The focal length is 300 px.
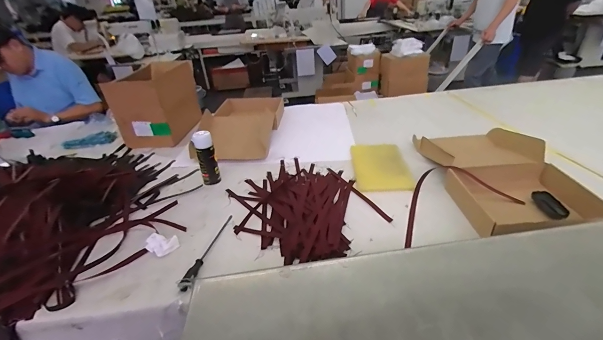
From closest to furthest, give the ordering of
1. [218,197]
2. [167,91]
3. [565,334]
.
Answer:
1. [565,334]
2. [218,197]
3. [167,91]

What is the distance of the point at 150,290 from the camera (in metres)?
0.72

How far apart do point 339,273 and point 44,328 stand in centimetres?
68.3

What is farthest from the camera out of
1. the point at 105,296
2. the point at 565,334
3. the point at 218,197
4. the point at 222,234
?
the point at 218,197

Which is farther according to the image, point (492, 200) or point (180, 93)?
point (180, 93)

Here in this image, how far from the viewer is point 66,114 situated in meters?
1.63

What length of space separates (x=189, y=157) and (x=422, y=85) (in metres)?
2.21

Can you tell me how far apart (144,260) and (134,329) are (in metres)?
0.17

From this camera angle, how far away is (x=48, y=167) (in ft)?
3.68

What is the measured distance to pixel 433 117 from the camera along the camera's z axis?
146.9 centimetres

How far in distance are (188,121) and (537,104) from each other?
5.420ft

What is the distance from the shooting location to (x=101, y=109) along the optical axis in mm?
1793

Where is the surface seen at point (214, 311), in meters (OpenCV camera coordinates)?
(-0.162, 0.264, 0.558)

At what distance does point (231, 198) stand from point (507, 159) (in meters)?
0.96

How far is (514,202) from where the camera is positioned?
90.8 centimetres

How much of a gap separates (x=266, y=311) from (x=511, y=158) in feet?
3.16

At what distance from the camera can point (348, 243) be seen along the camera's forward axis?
81.3cm

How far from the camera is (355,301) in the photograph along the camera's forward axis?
0.56 m

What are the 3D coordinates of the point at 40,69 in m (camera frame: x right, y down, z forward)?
(-1.339, -0.514, 1.528)

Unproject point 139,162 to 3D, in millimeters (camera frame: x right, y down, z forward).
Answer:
(-692, -33, 1272)

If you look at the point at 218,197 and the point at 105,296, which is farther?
the point at 218,197

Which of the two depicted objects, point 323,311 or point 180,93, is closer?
point 323,311

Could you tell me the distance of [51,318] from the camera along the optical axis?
68.1cm
